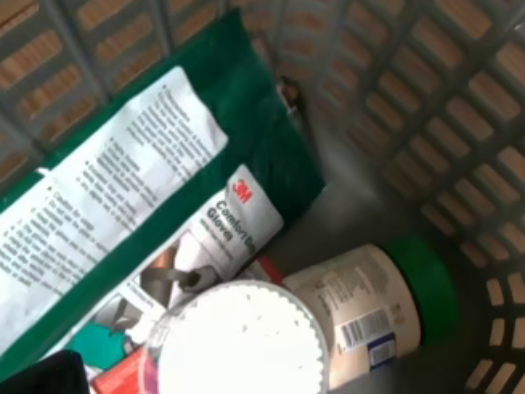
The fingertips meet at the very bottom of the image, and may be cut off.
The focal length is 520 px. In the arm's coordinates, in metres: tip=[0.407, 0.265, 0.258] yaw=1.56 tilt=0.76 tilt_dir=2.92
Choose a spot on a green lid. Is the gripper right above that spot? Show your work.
Green lid: at (416, 259)
Spot straight below the gripper: (249, 363)
Offset right in the image ≈ 0.092 m
Offset up in the image ≈ 0.055 m
Image right, in the arm's axes = (cos(yaw), sin(yaw)) = (cos(1.56), sin(1.56)) = (0.011, 1.000)
Image up, in the arm's axes = (-sin(yaw), cos(yaw)) = (-1.000, 0.011)
Move = offset right × image right + offset up × image up = 0.092 × (0.011, 1.000) + 0.055 × (-1.000, 0.011) = (-0.054, 0.093) m
Target = tip + move = (0.407, 0.265) + (-0.054, 0.093) = (0.353, 0.358) m
Length of the move = √((-0.054)² + 0.093²) = 0.108 m
Lined up (within 0.02 m)? 0.108 ≥ 0.02, so no
